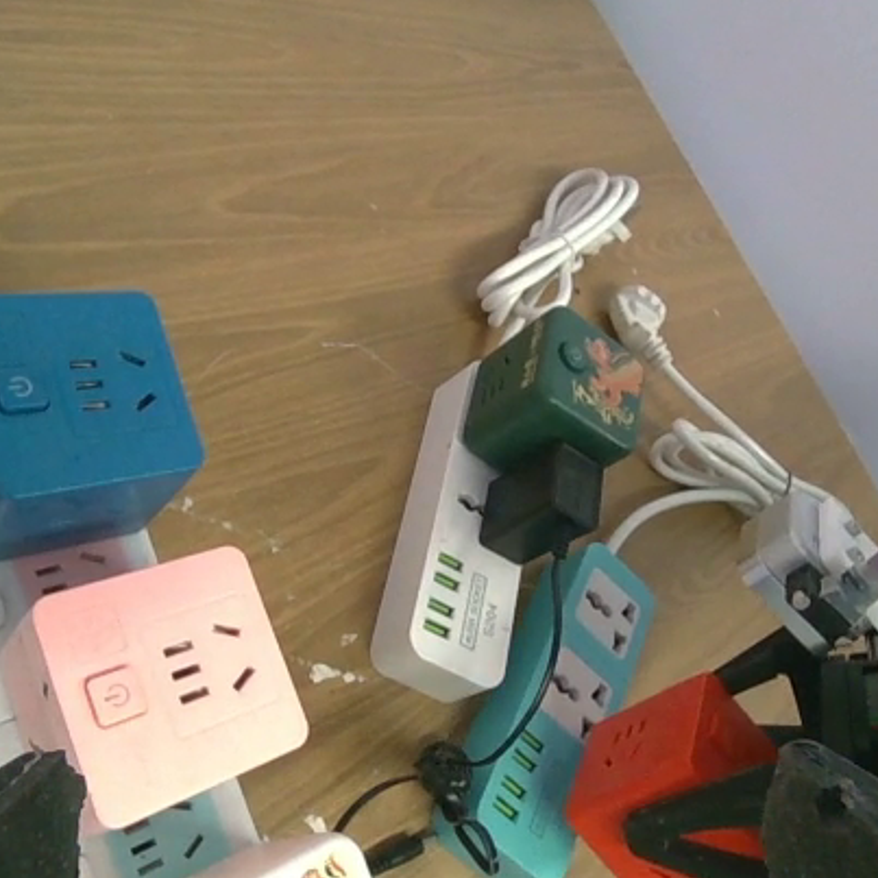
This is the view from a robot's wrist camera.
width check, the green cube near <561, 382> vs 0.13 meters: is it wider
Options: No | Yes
No

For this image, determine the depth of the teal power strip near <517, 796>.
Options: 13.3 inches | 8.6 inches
13.3 inches

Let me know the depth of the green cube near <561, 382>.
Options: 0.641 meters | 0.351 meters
0.351 meters

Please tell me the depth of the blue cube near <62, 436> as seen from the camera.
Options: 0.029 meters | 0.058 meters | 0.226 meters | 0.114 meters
0.226 meters

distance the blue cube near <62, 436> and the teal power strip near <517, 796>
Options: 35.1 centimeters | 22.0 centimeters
22.0 centimeters

